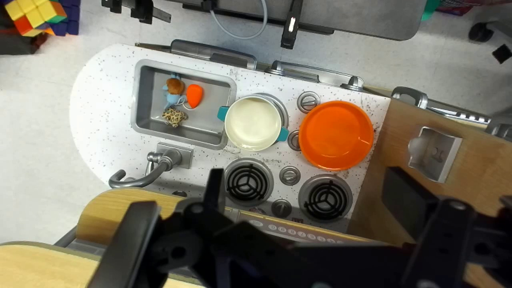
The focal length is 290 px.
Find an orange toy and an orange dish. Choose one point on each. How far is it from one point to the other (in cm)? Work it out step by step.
Orange toy: pixel (194, 90), depth ≈ 74.1 cm
Orange dish: pixel (337, 128), depth ≈ 66.6 cm
Gap across the image ≈ 35.3 cm
Depth gap = 74.1 - 66.6 = 7.5 cm
Total distance = √(gap across the image² + depth gap²) = √(35.3² + 7.5²) = 36.1 cm
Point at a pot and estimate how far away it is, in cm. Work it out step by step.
Position in the image: (255, 129)
Edge pixels: (226, 135), (279, 112)
Size in the image = √((279 - 226)² + (135 - 112)²) = 58 px
Physical size ≈ 13.1 cm
Distance from the camera = focal length · physical size / size in the image = 290 · 13.1 / 58 = 65.5 cm
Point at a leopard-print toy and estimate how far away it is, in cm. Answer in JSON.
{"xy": [175, 116], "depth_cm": 77.0}
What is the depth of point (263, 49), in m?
1.175
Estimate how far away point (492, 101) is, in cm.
115.6
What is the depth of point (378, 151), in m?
0.660
